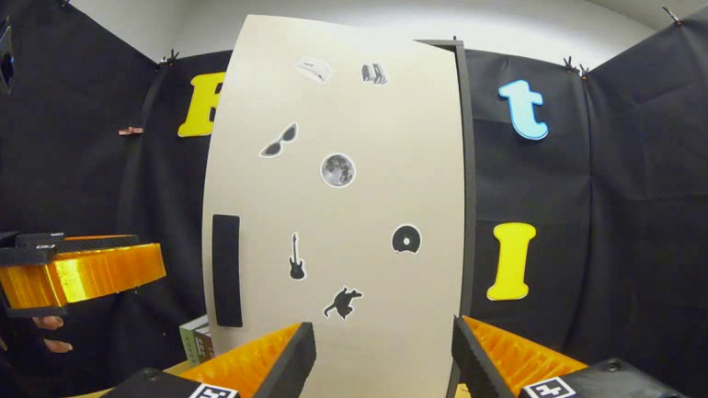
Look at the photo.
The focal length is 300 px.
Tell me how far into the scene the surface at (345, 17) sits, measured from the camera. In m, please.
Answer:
1.148 m.
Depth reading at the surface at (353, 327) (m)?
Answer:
0.385 m.
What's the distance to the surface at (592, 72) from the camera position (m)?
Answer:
0.833 m.
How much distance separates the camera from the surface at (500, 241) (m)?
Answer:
0.911 m.
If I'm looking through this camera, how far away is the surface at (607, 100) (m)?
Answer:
0.774 m.
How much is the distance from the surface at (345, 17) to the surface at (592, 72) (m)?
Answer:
1.158 m.
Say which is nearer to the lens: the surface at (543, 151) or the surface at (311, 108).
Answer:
The surface at (311, 108).
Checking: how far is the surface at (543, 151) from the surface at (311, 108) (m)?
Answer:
0.910 m.
